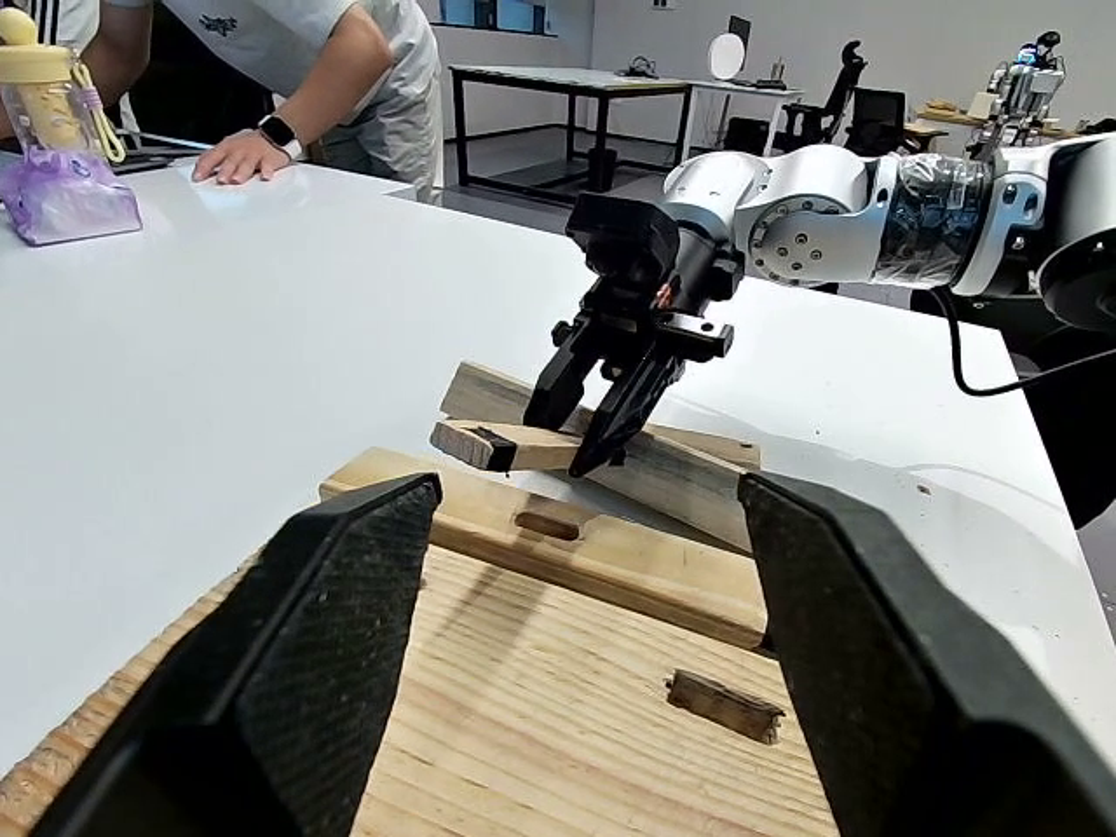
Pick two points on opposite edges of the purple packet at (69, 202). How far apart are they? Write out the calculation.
Real span ≈ 8.9 cm
Endpoints: (62, 153), (75, 239)
Apparent span = √((75 − 62)² + (239 − 153)²) = 87 px
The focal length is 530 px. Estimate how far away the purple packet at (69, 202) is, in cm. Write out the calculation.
Depth = focal length × real span ÷ apparent span = 530 × 8.9 ÷ 87 = 54.2 cm
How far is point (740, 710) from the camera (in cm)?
18.0
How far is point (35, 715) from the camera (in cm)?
18.5
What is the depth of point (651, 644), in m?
0.198
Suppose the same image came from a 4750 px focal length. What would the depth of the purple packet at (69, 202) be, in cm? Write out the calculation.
Depth = focal length × real span ÷ apparent span = 4750 × 8.9 ÷ 87 = 485.9 cm
